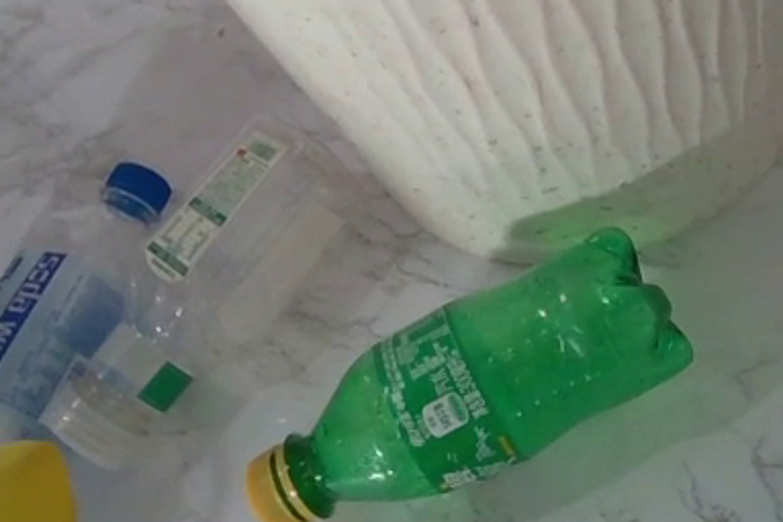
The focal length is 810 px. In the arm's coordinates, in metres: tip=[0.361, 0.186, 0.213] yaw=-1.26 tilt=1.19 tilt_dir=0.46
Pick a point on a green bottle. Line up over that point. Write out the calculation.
Green bottle: at (483, 387)
Going straight down, the gripper lands: below the image
Gap right in the image: about -0.045 m
Gap up in the image: about 0.087 m
Image right, in the arm's axes = (cos(yaw), sin(yaw)) = (cos(-1.26), sin(-1.26)) = (0.306, -0.952)
Image up, in the arm's axes = (-sin(yaw), cos(yaw)) = (0.952, 0.306)
Move = gap right * image right + gap up * image up = -0.045 * (0.306, -0.952) + 0.087 * (0.952, 0.306) = (0.069, 0.069) m
Goal = tip + move = (0.361, 0.186) + (0.069, 0.069) = (0.430, 0.255) m
Length of the move = sqrt(0.069^2 + 0.069^2) = 0.098 m
Lined up before the move (within 0.02 m)? 0.098 >= 0.02, so no
